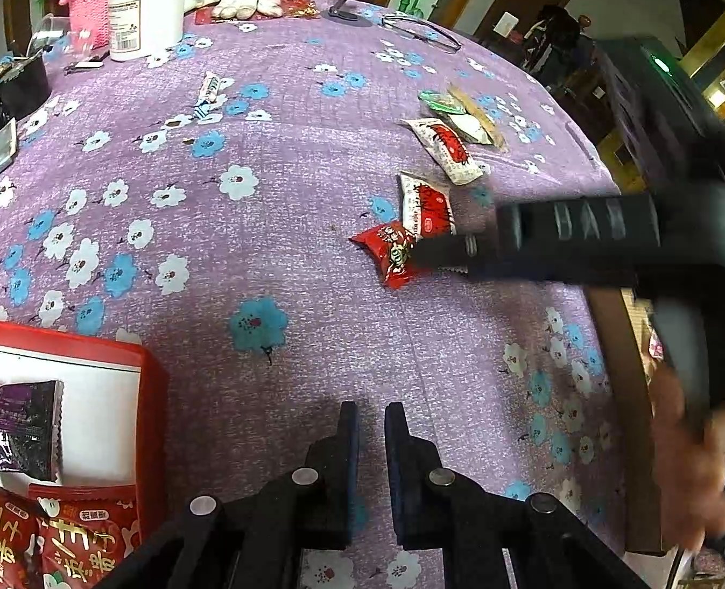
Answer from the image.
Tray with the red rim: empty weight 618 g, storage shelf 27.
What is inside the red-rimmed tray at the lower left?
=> Wrapped snack packets
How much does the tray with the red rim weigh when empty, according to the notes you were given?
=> The tray with the red rim weighs 618 g when empty.
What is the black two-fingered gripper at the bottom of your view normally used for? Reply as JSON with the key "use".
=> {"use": "grasping and holding objects"}
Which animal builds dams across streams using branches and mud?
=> Beavers build dams across streams using branches and mud.
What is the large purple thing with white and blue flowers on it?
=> A floral cloth
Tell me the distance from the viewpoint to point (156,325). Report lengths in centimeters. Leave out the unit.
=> 12.7
